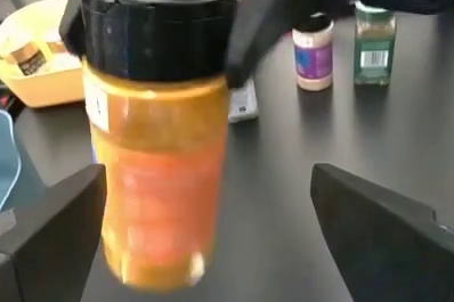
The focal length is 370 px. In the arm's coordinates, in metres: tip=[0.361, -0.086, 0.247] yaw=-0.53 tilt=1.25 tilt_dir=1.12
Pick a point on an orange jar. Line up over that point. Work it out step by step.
Orange jar: at (152, 189)
Where the gripper would land: (210, 178)
Error right in the picture ~ -0.019 m
Error up in the picture ~ 0.001 m
Picture right, in the arm's axes = (cos(yaw), sin(yaw)) = (cos(-0.53), sin(-0.53)) = (0.863, -0.506)
Picture up, in the arm's axes = (-sin(yaw), cos(yaw)) = (0.506, 0.863)
Move = error right * picture right + error up * picture up = -0.019 * (0.863, -0.506) + 0.001 * (0.506, 0.863) = (-0.016, 0.010) m
Goal = tip + move = (0.361, -0.086) + (-0.016, 0.010) = (0.345, -0.076) m
Distance to move = sqrt((-0.016)**2 + 0.010**2) = 0.019 m
Lined up before the move (within 0.02 m)? 0.019 < 0.02, so yes
